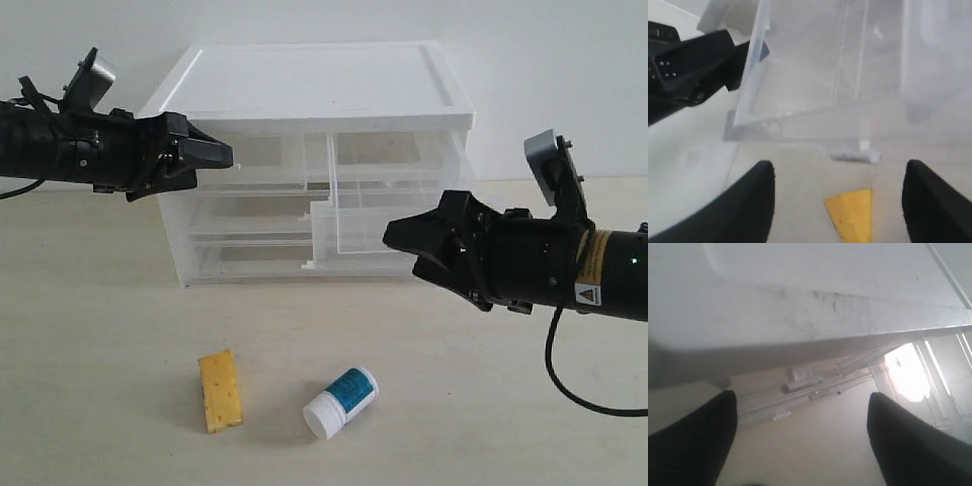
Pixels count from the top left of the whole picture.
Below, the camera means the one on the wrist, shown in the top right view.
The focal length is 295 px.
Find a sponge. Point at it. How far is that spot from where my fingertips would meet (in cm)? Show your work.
Where the fingertips would meet: pixel (837, 181), depth ≈ 12.0 cm
Sponge: pixel (852, 218), depth ≈ 31.7 cm
Forward = object depth - fingertip depth = 31.7 - 12.0 = 19.7 cm
Right of the fingertips ≈ 1.5 cm
Down from the fingertips ≈ 9.2 cm
Distance = √(forward² + right² + down²) = √(19.7² + 1.5² + 9.2²) = 21.8 cm
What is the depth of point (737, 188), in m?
0.092
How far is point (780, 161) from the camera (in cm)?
61.8
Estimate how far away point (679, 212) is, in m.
0.818
